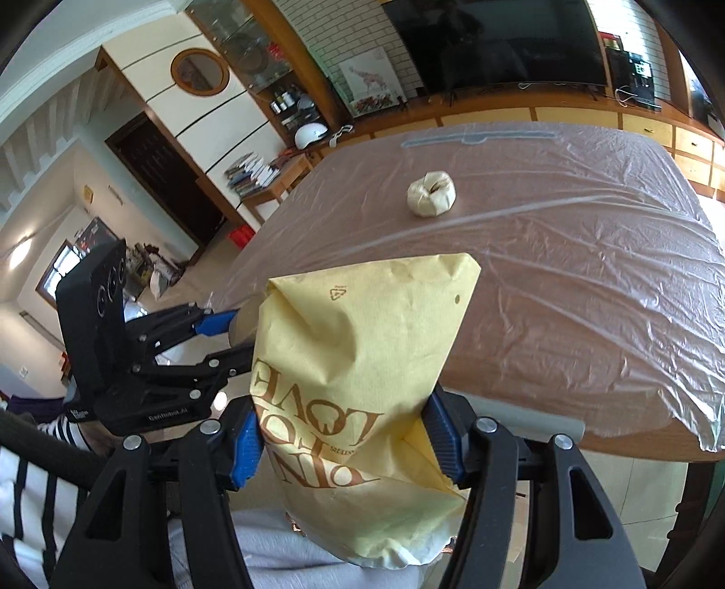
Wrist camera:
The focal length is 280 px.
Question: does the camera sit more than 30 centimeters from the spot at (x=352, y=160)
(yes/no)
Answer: yes

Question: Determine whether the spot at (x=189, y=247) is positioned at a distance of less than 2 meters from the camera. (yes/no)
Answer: no

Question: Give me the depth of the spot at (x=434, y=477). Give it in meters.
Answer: The camera is 0.089 meters from the spot at (x=434, y=477).

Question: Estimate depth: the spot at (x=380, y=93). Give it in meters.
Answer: Roughly 1.495 meters from the viewpoint.

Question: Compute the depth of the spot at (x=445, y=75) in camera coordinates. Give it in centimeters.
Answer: Roughly 119.2 centimeters from the viewpoint.

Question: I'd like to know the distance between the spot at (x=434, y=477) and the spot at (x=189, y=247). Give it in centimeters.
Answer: My estimate is 377.0 centimeters.

